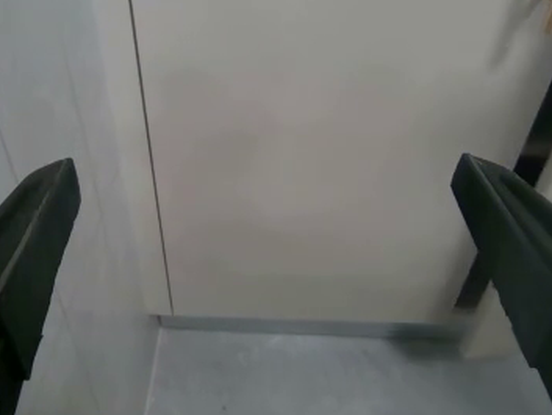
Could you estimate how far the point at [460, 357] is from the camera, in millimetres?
Estimated at 822 millimetres.

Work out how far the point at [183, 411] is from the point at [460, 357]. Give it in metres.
Best guess: 0.435 metres.

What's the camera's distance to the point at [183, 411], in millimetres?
Somewhere near 725 millimetres.

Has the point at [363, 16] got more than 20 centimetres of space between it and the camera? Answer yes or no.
yes

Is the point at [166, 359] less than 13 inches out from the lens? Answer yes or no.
no

